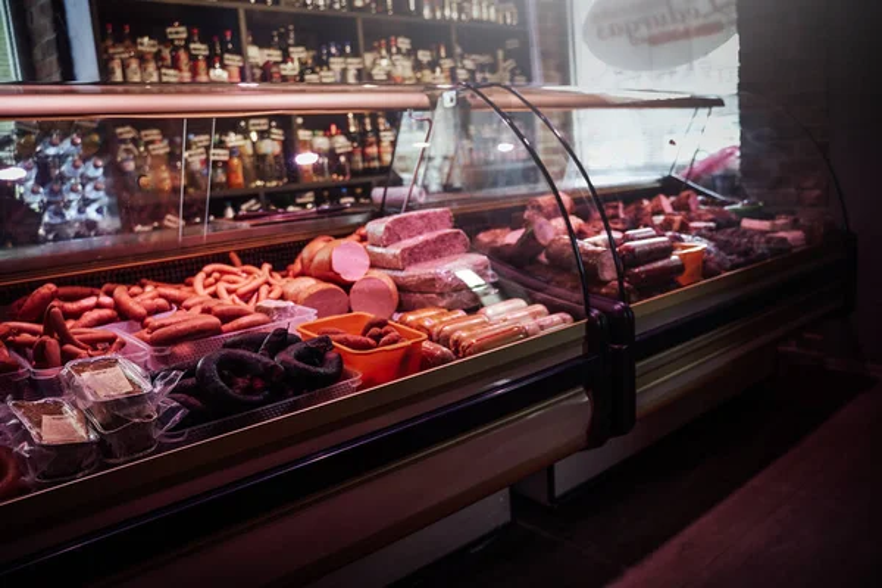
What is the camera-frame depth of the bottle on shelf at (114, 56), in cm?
471.9
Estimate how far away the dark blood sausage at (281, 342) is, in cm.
212.1
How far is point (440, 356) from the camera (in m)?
2.328
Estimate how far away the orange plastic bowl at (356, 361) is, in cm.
224.4
